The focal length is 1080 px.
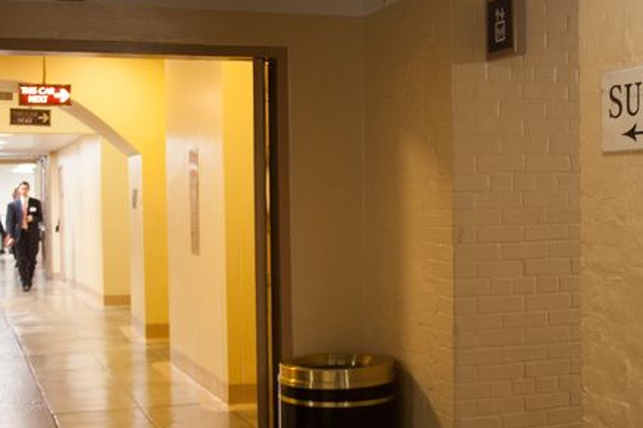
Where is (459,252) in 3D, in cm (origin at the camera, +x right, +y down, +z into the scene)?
(62, 17, 478)

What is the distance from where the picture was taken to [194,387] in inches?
367

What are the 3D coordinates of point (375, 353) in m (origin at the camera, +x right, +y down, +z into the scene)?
(0.28, 0.73, 5.60)

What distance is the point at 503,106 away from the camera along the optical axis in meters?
4.82

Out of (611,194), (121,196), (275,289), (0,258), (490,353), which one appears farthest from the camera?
(0,258)

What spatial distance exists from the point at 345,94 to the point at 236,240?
2885 millimetres

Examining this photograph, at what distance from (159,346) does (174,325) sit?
5.42 feet

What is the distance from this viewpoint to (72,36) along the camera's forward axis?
5.38 meters

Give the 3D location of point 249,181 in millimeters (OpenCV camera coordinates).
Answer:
(-560, -250, 8441)

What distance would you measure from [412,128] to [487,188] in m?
0.55

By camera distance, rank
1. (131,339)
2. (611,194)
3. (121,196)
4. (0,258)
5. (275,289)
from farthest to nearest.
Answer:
(0,258) → (121,196) → (131,339) → (275,289) → (611,194)

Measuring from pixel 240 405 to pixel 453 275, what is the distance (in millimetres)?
4062

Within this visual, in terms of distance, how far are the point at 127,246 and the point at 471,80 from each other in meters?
12.1

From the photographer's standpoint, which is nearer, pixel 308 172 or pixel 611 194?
pixel 611 194

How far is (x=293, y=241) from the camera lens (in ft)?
18.5

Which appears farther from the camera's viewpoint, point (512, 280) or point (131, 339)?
point (131, 339)

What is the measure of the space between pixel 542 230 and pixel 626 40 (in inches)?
78.5

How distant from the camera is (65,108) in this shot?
1181cm

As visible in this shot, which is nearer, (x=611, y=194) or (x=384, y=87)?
(x=611, y=194)

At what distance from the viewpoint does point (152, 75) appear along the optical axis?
39.7 ft

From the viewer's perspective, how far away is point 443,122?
15.9 feet

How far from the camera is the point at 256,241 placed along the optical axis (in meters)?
5.81

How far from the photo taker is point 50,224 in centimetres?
2630
